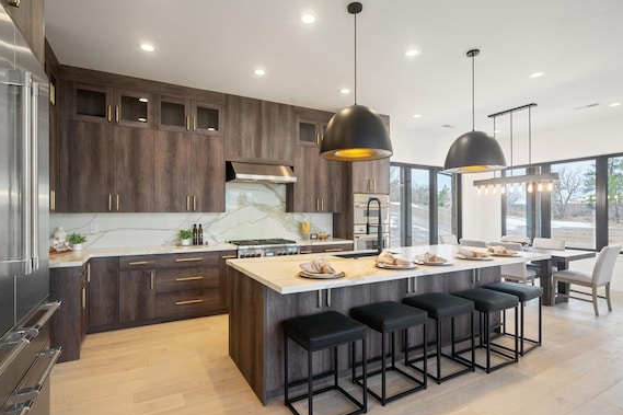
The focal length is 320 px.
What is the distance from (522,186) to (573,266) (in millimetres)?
1769

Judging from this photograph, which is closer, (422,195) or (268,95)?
(268,95)

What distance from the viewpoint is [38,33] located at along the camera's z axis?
5.58 ft

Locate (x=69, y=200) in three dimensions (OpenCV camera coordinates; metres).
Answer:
(-2.76, -0.07, 3.68)

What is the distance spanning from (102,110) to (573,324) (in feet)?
20.3

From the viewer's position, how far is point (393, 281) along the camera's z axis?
113 inches

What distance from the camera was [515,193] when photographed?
7133 mm

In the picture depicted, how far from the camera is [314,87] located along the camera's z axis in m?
4.31

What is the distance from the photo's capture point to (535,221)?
22.1 feet

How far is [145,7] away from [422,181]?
5.83 metres

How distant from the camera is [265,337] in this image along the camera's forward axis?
2.24 m

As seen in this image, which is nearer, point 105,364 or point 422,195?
point 105,364

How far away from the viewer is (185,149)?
4.28 metres

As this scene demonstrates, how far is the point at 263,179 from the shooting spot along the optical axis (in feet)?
15.0

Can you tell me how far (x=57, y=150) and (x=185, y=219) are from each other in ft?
5.33

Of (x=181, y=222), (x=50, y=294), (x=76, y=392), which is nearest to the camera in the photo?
(x=76, y=392)

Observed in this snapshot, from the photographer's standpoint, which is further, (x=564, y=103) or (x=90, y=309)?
(x=564, y=103)

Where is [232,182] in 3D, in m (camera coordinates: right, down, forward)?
(-1.18, -0.37, 4.85)

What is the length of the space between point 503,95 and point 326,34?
293cm

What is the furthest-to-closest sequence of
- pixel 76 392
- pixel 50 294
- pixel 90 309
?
1. pixel 90 309
2. pixel 50 294
3. pixel 76 392

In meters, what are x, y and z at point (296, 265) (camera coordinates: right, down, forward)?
(-0.13, 0.49, 2.69)

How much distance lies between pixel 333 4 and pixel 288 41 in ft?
2.19

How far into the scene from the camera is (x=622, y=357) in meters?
2.95
